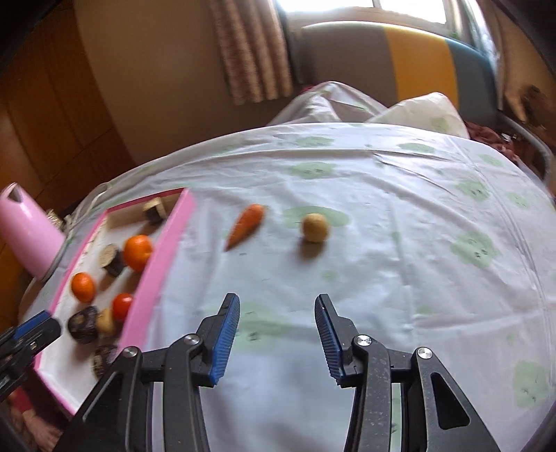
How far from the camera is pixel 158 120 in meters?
1.131

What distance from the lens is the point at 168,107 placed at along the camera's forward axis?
106.1 cm

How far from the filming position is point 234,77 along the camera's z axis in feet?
2.571

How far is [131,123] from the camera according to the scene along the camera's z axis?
3.743 ft

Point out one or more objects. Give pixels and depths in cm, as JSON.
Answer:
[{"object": "small yellow fruit", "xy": [315, 227], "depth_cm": 18.2}, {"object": "carrot", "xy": [245, 225], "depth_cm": 21.2}, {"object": "tray", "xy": [152, 278], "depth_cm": 17.6}]

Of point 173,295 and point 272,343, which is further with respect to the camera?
point 173,295

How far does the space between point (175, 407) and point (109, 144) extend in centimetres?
181.8

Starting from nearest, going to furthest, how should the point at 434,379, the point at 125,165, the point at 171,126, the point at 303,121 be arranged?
the point at 434,379 < the point at 303,121 < the point at 171,126 < the point at 125,165

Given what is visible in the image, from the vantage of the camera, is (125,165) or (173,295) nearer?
(173,295)

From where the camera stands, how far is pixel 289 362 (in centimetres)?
12.7

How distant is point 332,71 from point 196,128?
0.901 meters

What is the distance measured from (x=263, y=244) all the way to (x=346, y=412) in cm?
16.0

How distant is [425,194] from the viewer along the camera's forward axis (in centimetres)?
20.2

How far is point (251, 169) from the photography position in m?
0.306

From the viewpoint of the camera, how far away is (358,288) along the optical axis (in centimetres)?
15.3

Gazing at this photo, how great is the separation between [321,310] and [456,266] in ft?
0.467

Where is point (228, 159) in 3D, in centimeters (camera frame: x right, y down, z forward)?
(-8.2, -14.3, 34.2)

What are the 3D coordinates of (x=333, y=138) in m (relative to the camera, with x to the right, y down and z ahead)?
(0.098, -0.179, 0.327)
